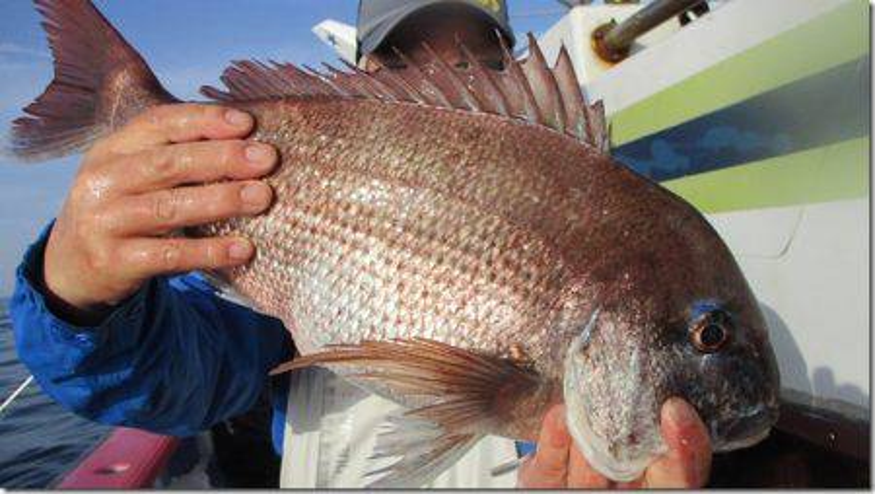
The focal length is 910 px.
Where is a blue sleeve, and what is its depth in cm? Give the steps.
Location: (148, 354)
Opposite edges: (16, 337), (290, 356)
Apparent span = sqrt((290 - 16)**2 + (356 - 337)**2) = 275 px
True span ~ 18.0 cm
Depth = focal length * true span / apparent span = 910 * 18.0 / 275 = 59.6 cm
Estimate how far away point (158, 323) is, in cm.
58.1
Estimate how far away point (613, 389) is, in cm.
48.3
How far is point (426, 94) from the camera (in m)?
0.554
